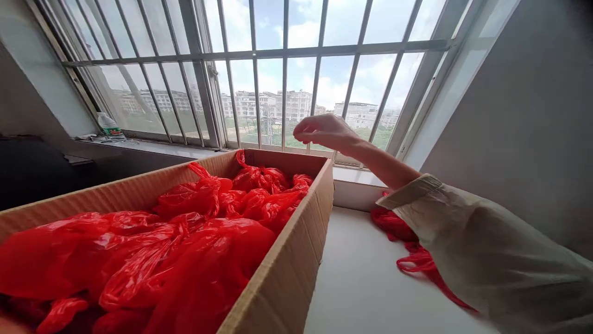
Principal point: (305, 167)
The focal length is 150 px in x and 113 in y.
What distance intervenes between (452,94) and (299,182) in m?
0.591

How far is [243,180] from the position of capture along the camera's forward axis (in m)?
0.426

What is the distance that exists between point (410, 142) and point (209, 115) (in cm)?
97.2

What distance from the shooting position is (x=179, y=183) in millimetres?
347

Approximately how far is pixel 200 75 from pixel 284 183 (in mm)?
808

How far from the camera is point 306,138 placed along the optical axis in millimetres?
236

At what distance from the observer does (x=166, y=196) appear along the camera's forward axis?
0.302m

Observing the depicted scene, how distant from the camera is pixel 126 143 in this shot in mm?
896

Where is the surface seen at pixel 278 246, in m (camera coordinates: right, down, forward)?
(-0.026, 0.101, 0.140)

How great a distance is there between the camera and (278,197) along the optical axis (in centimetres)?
30.5

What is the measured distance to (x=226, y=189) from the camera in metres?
0.339

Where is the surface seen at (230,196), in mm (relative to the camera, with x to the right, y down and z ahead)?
(-164, 87, 317)

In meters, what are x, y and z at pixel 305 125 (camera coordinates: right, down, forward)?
(0.000, -0.091, 0.244)

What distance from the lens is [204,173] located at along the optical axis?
339 millimetres

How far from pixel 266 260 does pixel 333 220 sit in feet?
1.765

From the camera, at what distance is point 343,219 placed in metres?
0.611
